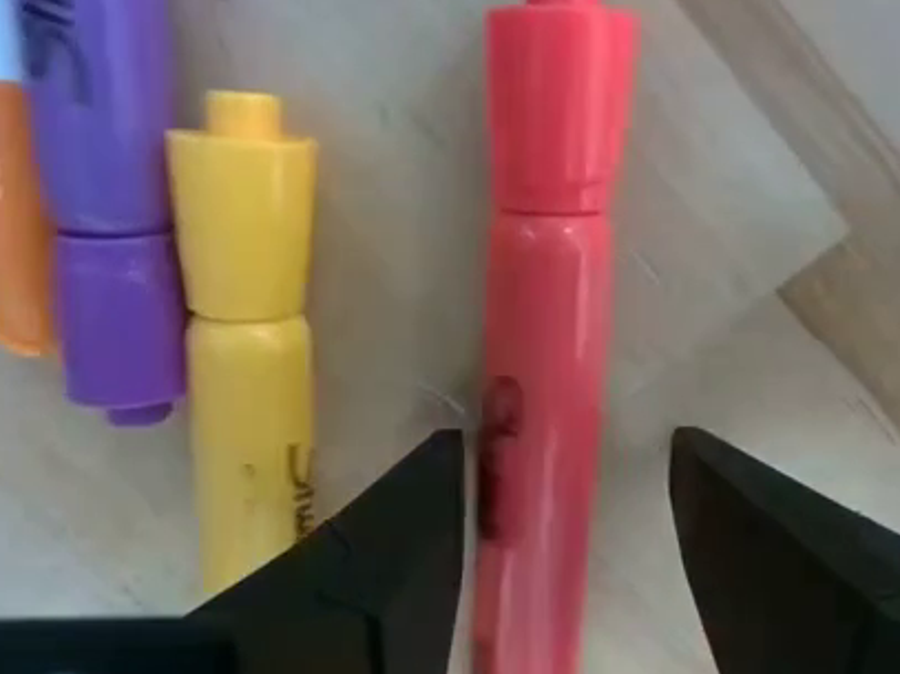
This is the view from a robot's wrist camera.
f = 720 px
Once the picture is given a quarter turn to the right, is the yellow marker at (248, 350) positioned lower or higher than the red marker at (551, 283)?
Higher
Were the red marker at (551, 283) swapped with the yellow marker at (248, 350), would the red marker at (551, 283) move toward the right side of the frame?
No
